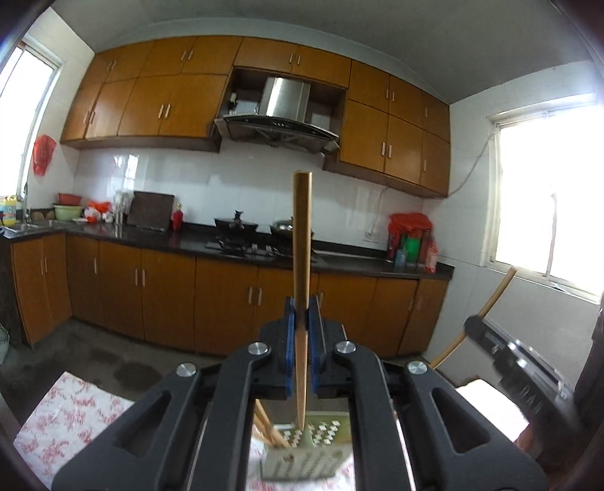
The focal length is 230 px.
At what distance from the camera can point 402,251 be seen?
186.9cm

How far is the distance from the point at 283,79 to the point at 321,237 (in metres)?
1.351

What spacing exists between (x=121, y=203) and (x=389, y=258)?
2423mm

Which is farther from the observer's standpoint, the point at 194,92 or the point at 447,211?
the point at 447,211

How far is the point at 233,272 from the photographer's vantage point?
132.1cm

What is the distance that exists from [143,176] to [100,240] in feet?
2.519

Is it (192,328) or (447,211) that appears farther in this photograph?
(447,211)

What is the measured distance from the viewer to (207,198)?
1761 millimetres

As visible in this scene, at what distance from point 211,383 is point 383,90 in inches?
83.44

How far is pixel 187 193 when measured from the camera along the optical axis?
1721mm

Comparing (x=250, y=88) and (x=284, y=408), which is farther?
(x=250, y=88)

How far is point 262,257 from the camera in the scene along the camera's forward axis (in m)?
1.387

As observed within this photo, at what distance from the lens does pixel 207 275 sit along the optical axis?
4.234ft

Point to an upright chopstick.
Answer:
[302,264]

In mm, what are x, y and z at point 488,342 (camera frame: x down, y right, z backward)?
(72, 141, -121)

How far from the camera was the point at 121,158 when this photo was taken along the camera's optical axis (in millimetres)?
1543

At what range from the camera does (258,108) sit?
1.499 metres

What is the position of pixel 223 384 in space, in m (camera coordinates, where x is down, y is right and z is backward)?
(0.041, -0.023, -0.057)
